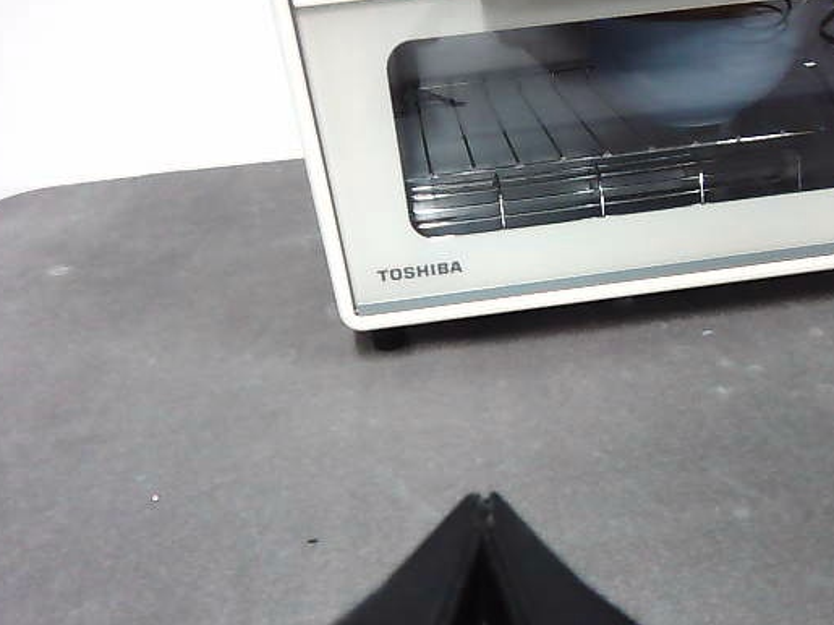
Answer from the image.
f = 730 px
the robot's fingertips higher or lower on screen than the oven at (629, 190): lower
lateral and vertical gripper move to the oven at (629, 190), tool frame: right 6.9 cm, up 2.8 cm
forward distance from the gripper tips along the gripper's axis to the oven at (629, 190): 25.5 cm
